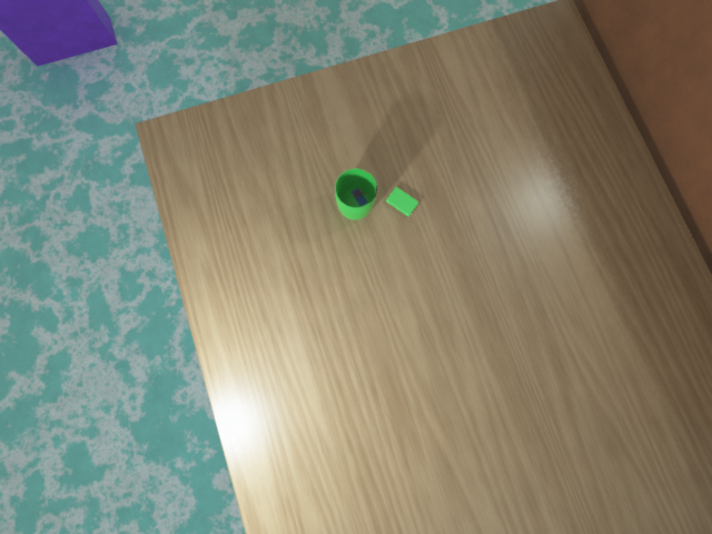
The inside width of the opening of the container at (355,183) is 2.7 in.
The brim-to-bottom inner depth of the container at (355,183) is 3.0 in.
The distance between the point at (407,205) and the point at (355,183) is 4.1 in.
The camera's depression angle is 78°.
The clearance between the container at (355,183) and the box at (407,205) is 1.0 in.
